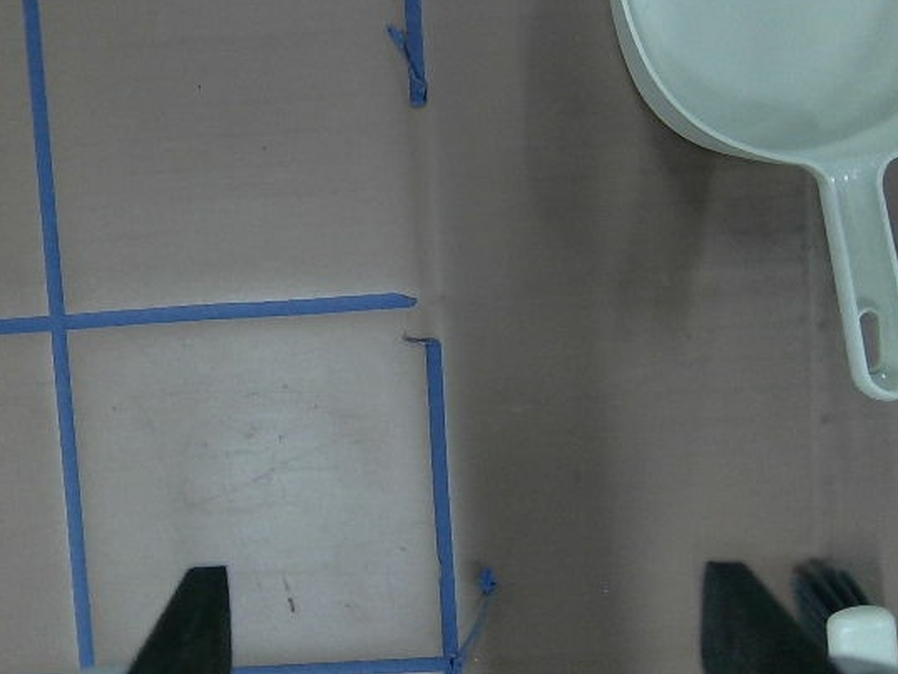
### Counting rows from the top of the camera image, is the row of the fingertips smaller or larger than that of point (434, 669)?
smaller

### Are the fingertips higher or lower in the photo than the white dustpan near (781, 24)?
lower

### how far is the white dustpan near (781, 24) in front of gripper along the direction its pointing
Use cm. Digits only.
34.5

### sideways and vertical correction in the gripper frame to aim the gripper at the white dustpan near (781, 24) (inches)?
right: 8.4, up: 7.6

